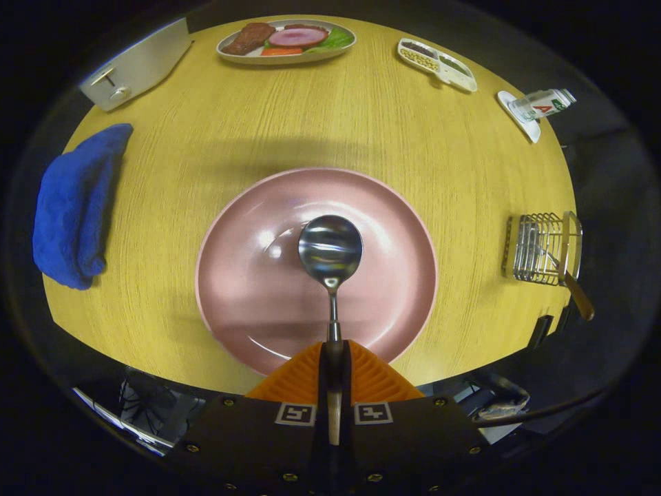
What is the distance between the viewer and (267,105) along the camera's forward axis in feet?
0.58

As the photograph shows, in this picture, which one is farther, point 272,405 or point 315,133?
point 315,133

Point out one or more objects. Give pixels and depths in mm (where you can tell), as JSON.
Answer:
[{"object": "towel", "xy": [75, 207]}, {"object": "plate", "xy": [250, 275], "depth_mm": 170}, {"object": "fork", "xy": [574, 290]}, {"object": "spoon", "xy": [330, 251]}, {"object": "wire cutlery holder", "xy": [536, 248]}, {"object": "table", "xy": [374, 131], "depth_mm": 201}]

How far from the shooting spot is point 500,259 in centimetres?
24.2

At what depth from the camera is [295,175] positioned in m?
0.16

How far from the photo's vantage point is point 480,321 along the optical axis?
0.23 meters

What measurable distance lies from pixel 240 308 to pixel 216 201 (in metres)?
0.10

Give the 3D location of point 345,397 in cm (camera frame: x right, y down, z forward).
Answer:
(0.6, 7.5, 7.5)

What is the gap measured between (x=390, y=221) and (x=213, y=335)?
184mm

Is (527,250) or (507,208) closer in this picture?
(527,250)

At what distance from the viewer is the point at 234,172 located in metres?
0.17

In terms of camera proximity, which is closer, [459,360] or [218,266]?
[218,266]

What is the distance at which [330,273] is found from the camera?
0.14 metres

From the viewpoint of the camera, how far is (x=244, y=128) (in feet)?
0.56

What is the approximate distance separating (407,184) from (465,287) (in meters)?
0.15

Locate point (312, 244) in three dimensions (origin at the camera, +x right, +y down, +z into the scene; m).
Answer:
(-0.011, -0.002, 0.138)

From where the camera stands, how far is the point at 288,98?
181 mm

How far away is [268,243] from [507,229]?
314 millimetres
